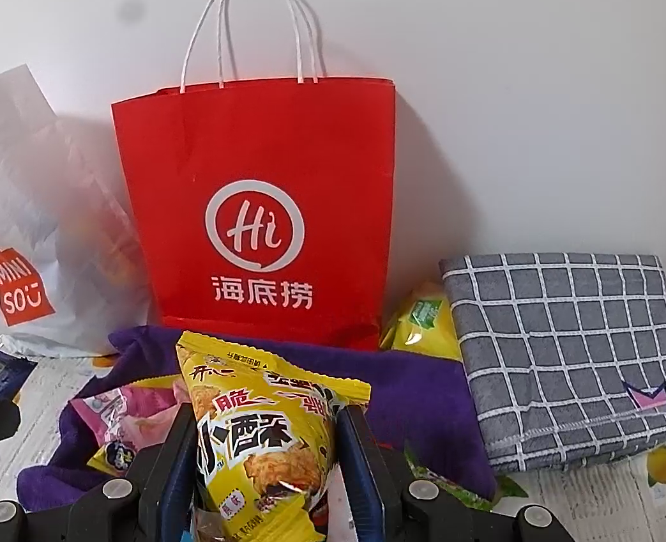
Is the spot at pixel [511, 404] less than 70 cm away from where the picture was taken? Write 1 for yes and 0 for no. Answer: 1
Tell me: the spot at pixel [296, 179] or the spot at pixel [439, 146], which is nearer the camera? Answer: The spot at pixel [296, 179]
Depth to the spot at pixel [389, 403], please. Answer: About 34.6 cm
